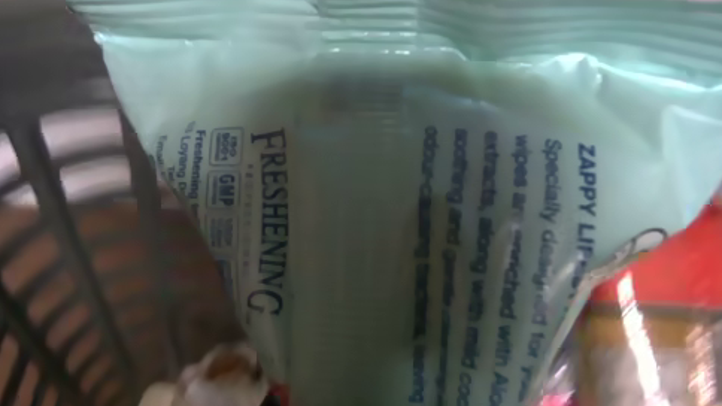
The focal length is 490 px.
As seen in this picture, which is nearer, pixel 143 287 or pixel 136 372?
pixel 143 287

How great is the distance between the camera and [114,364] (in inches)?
9.95

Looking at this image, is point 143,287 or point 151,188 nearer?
point 151,188

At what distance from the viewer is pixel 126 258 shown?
0.215 meters

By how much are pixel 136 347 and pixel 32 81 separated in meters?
0.161

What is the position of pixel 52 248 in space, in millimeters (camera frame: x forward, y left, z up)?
(184, 119, -17)

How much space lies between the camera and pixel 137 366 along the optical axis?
27.1cm

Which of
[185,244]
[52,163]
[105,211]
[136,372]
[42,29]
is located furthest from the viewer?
[136,372]

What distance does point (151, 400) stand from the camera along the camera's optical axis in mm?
285

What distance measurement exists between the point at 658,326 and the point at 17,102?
0.284 m

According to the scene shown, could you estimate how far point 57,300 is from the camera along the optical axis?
198 millimetres

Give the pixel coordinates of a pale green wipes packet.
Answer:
[442, 217]

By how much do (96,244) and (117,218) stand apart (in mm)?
14

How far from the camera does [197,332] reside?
10.72 inches

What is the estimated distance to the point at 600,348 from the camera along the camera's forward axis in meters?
0.237

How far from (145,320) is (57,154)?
114 millimetres

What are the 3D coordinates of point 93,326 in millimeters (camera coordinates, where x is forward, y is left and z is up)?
(226, 125, -58)

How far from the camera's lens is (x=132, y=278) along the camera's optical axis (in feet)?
0.739
